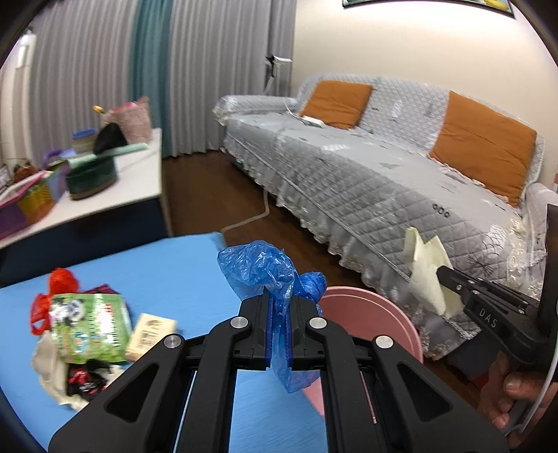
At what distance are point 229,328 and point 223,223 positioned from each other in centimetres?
99.1

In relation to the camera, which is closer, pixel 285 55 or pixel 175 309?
pixel 175 309

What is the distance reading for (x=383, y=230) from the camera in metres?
0.550

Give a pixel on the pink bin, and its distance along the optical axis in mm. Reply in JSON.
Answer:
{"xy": [377, 314], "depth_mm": 349}

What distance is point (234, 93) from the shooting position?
188.7 centimetres

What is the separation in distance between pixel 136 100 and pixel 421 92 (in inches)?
87.73

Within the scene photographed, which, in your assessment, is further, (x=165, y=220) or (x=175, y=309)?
(x=165, y=220)

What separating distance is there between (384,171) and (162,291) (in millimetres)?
587

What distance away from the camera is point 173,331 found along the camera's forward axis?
0.709 feet

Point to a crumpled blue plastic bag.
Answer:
(260,268)

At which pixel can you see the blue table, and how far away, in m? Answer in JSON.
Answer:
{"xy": [167, 268], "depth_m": 0.325}

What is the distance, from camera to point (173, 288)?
0.960 ft

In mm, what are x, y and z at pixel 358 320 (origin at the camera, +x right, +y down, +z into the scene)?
(154, 182, 372)

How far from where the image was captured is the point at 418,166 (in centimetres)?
61.7

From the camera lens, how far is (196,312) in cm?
26.4

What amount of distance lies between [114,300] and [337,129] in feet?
4.260

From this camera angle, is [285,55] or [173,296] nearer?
[173,296]

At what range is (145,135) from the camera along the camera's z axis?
0.710 metres

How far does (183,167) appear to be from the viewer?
1.691m

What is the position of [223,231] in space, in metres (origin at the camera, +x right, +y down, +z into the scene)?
(-0.258, 0.020, 0.969)
